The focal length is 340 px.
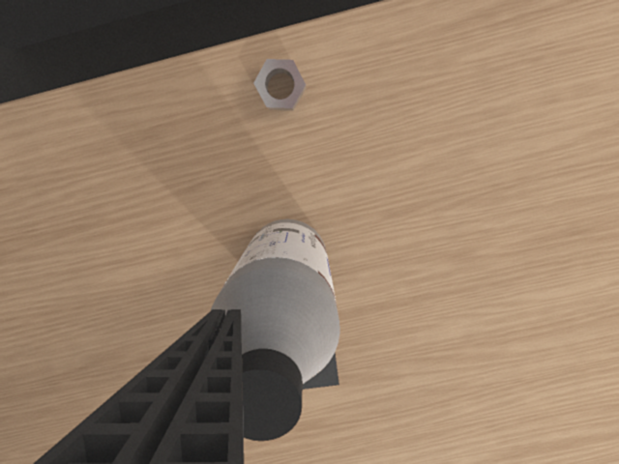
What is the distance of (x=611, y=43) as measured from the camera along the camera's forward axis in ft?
0.828

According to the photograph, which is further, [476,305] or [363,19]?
[476,305]

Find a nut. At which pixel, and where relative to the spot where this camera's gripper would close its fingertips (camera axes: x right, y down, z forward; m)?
[273,71], offset (0.006, -0.146, 0.114)

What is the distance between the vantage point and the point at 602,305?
0.302 m

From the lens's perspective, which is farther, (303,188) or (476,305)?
(476,305)

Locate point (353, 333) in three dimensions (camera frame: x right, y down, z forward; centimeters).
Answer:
(4.0, 9.1, 30.7)

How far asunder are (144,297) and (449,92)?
30.1 centimetres

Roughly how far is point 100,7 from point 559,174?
985mm

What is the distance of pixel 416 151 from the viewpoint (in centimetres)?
27.0

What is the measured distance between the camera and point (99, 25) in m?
0.874

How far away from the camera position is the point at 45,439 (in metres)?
0.332

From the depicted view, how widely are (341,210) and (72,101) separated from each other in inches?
8.81

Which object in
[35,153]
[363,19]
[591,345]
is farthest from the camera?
[591,345]

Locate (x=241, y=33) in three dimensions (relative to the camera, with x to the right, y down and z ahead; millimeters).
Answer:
(-176, -513, 880)

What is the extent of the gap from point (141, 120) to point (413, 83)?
0.210 meters

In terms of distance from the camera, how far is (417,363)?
0.315 metres

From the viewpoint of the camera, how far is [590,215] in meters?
0.283

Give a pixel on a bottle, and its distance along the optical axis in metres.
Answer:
(281, 323), 0.144 metres

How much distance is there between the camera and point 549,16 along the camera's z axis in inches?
9.76
